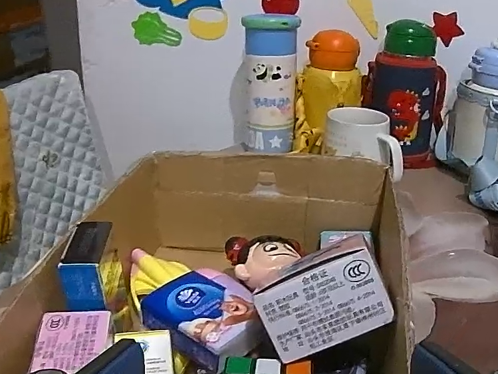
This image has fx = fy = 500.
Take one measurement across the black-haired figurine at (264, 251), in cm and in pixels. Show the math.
Physical span ≈ 5.1 cm
Edges: (233, 269), (287, 238)
Span in pixels = √((287 - 233)² + (269 - 238)²) = 62 px
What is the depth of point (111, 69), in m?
0.774
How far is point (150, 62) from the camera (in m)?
0.759
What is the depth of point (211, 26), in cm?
71.6
